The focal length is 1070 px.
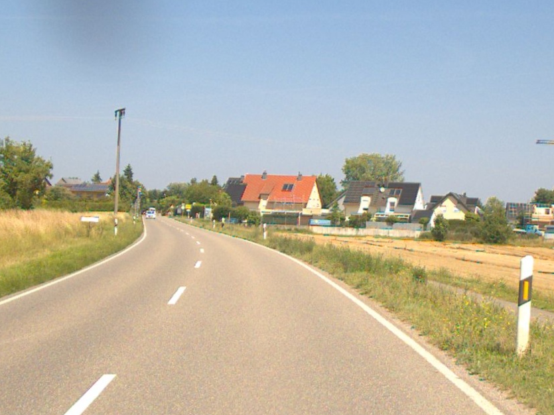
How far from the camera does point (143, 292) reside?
20.9 m

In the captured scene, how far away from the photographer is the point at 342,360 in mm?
11185

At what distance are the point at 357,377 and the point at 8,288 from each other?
1211cm

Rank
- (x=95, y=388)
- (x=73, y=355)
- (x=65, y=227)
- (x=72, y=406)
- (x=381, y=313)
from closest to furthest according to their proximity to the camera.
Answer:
1. (x=72, y=406)
2. (x=95, y=388)
3. (x=73, y=355)
4. (x=381, y=313)
5. (x=65, y=227)

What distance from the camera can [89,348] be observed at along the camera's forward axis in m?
12.3

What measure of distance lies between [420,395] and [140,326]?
248 inches

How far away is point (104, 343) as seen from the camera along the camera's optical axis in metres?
12.7

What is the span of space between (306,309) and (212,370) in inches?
260

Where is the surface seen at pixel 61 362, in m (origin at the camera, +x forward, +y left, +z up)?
(11.09, 2.23, -1.53)

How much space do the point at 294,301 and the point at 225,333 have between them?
5.21 m

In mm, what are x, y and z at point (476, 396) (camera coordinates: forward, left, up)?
(9067, -1694, -1524)

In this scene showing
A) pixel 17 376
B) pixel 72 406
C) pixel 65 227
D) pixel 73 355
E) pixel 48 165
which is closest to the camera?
pixel 72 406

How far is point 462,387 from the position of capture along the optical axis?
9.49 meters

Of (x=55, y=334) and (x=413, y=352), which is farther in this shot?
(x=55, y=334)

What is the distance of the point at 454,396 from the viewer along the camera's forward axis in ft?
29.9

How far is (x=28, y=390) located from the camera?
9279 mm

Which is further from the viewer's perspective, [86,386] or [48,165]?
[48,165]

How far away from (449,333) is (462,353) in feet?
4.05

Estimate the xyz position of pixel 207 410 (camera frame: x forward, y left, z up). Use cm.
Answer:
(839, 54, -152)

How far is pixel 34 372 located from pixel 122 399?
1.92 metres

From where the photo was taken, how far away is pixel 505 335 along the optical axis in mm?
12435

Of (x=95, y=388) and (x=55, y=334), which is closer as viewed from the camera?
(x=95, y=388)

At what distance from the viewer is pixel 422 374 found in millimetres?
10349
